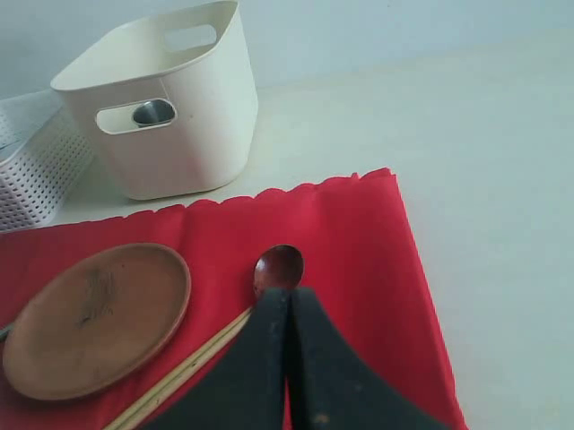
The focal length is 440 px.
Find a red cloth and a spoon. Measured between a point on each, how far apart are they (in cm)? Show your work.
Red cloth: at (347, 224), depth ~ 38.3 cm
Spoon: at (280, 266), depth ~ 35.7 cm
Difference across the image ~ 6.7 cm
Depth difference = 38.3 - 35.7 = 2.6 cm
Distance = sqrt(difference across the image**2 + depth difference**2) = sqrt(6.7**2 + 2.6**2) = 7.2 cm
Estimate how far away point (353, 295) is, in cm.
32.4
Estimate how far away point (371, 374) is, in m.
0.08
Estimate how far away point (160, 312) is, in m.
0.35
